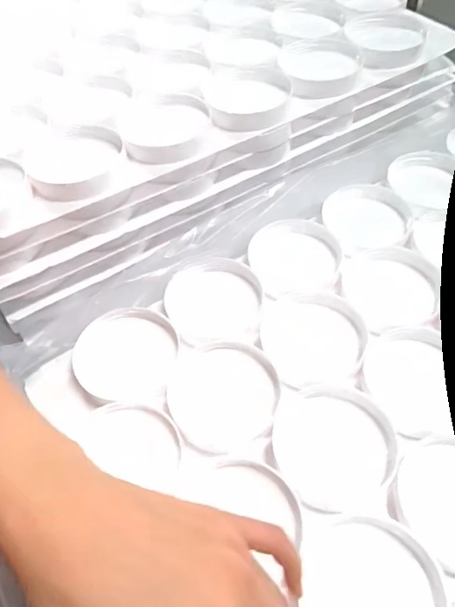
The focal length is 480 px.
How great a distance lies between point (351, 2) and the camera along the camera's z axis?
51.5cm

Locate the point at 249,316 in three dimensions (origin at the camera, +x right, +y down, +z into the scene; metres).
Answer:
(0.017, 0.010, 0.379)

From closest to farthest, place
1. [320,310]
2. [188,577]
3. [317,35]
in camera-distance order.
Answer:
[188,577] → [320,310] → [317,35]

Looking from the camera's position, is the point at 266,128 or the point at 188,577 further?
the point at 266,128

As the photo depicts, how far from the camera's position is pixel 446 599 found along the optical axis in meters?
0.26

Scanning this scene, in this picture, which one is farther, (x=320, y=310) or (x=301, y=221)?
(x=301, y=221)

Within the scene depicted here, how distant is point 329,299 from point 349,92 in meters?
0.20

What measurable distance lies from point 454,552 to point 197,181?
0.32 metres

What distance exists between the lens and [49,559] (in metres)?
0.19

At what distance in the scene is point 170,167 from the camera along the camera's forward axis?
15.31 inches

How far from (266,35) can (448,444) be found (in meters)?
0.42

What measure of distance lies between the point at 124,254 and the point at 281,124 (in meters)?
0.18

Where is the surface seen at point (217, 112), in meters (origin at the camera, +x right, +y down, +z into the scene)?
(-0.008, -0.161, 0.405)

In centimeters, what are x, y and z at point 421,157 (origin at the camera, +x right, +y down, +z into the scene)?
(18.9, -14.2, 46.7)

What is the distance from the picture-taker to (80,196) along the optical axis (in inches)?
14.26

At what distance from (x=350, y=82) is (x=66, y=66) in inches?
10.80

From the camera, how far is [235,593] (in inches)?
7.42

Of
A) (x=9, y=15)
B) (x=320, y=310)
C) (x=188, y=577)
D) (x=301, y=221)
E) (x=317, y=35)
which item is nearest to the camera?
(x=188, y=577)

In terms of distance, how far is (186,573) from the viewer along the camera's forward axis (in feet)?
0.62

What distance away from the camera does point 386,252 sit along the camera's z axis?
0.40 meters

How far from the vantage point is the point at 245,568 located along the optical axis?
0.652 feet

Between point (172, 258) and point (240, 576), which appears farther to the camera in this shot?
point (172, 258)

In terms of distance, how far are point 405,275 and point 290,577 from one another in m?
0.26
